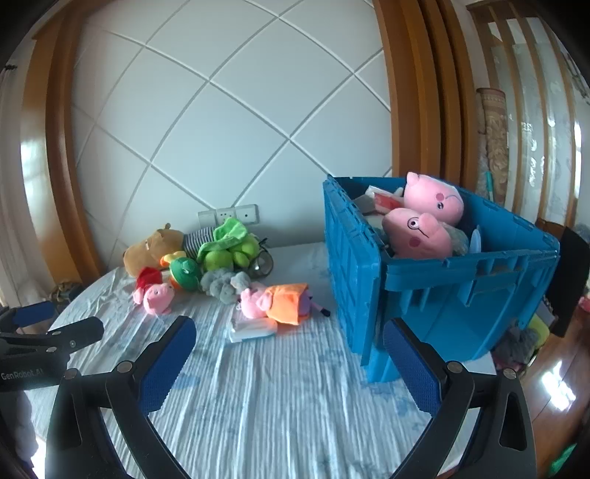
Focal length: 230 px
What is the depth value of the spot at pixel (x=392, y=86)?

I'd say 65.3 centimetres.

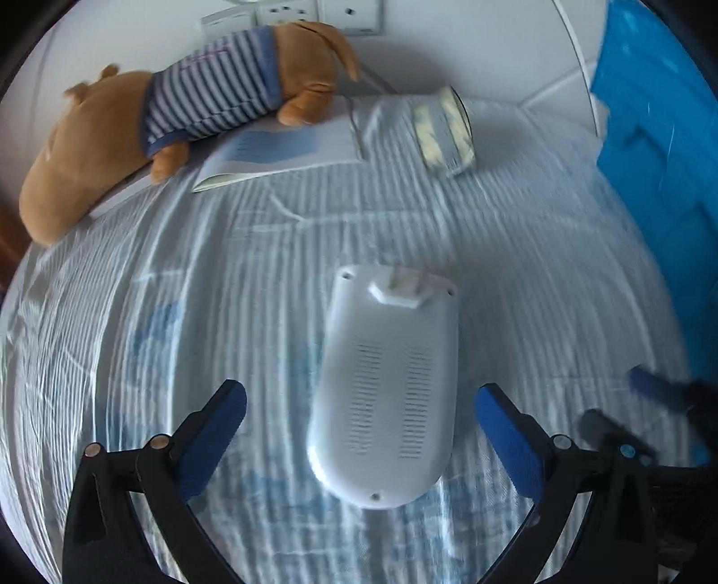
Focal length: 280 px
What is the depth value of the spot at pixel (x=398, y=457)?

I'd say 9.6 centimetres.

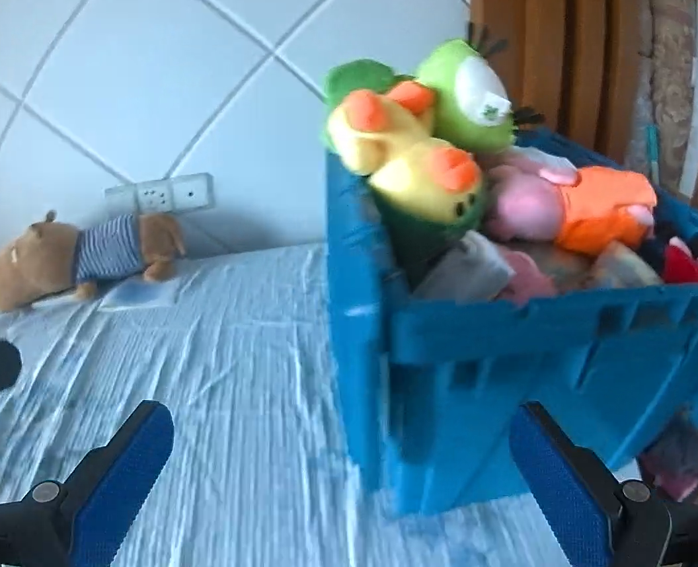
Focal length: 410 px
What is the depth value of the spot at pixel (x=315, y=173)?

I'd say 89.6 centimetres.

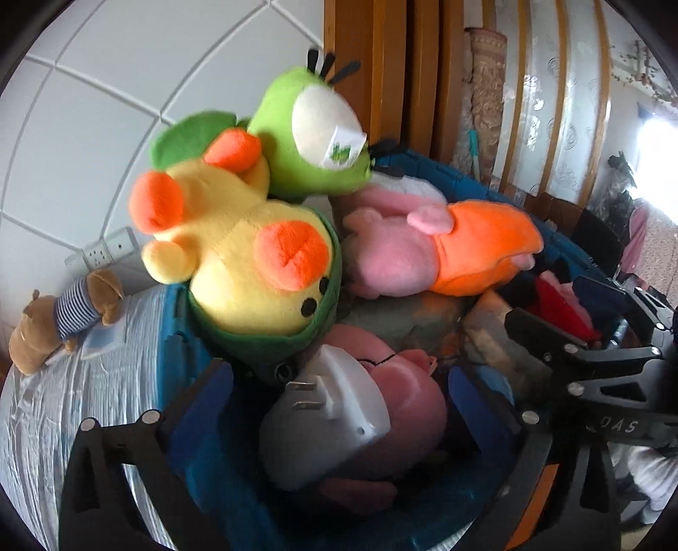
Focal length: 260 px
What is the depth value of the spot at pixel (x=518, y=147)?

I'd say 88.9 centimetres.

